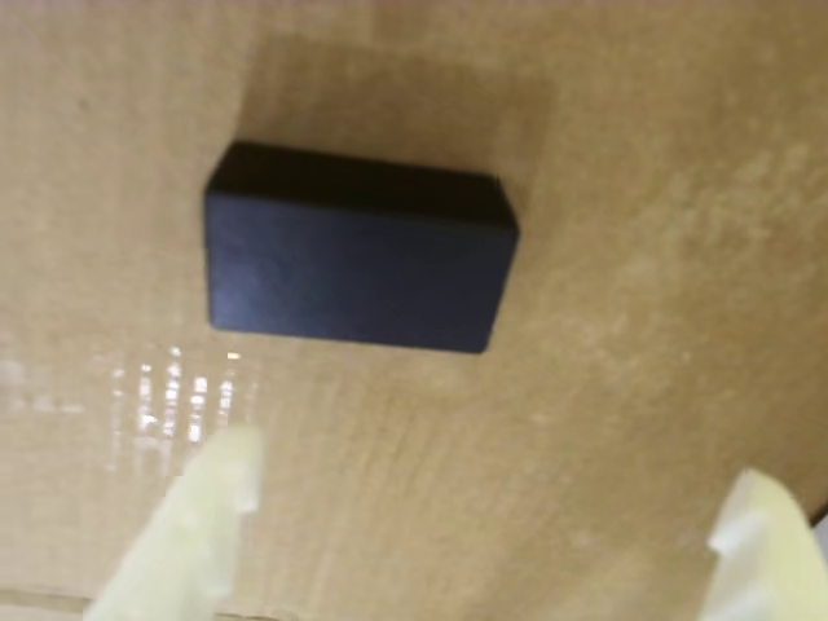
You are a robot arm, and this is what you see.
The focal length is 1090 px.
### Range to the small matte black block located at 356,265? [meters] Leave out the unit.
0.124

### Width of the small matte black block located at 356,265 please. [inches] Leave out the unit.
0.9

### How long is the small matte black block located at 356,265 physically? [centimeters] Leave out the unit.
3.4

